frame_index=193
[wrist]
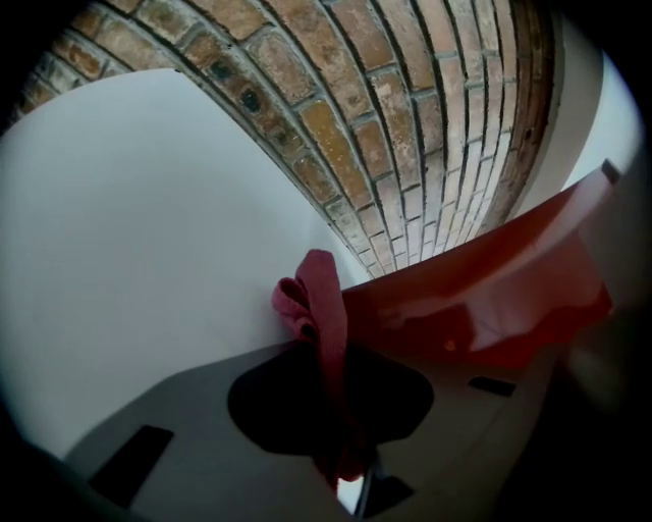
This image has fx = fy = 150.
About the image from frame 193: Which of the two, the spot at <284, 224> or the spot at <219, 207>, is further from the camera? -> spot at <284, 224>
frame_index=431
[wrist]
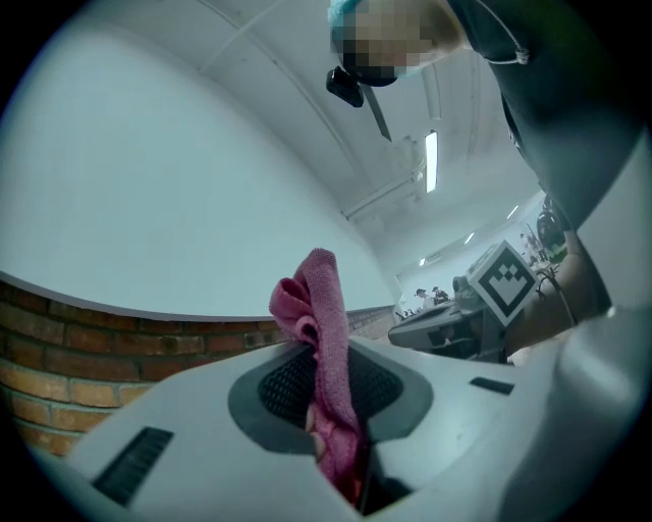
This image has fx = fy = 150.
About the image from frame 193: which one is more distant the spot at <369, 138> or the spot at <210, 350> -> spot at <369, 138>
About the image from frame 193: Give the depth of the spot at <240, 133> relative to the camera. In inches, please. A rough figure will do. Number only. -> 6
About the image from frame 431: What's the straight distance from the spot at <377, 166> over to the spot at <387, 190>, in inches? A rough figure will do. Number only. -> 15
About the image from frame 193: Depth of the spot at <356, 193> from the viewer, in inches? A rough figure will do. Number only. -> 12
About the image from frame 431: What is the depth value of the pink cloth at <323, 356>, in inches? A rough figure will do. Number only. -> 3
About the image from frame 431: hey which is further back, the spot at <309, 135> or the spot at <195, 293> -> spot at <309, 135>
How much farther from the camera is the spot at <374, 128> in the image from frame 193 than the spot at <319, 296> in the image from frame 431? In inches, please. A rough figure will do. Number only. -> 4
